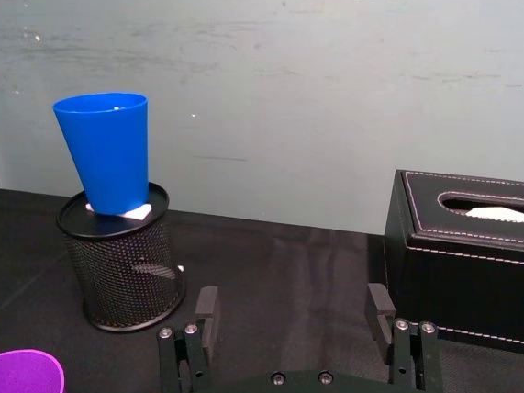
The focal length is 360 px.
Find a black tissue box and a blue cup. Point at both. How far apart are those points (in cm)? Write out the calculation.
Black tissue box: at (476, 263), depth: about 25.6 cm
Blue cup: at (108, 151), depth: about 24.4 cm
Gap across the image: about 26.9 cm
Depth gap = 25.6 - 24.4 = 1.2 cm
Distance = sqrt(gap across the image^2 + depth gap^2) = sqrt(26.9^2 + 1.2^2) = 26.9 cm
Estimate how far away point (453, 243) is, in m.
0.255
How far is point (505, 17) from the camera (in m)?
0.569
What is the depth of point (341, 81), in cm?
65.4
